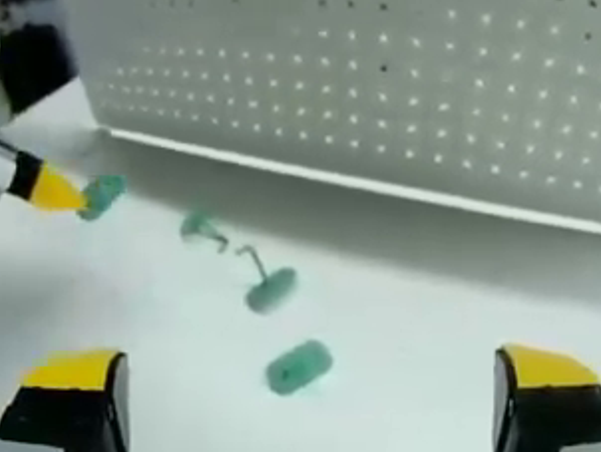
Find the distance between the spot at column 458, row 351 and the camera. 273 millimetres
Find the distance between the spot at column 402, row 379 and the camera. 264 millimetres
Find the distance between the spot at column 213, row 166 and the camera. 454 millimetres
Find the distance between the spot at column 146, row 84 and the camera. 435 millimetres
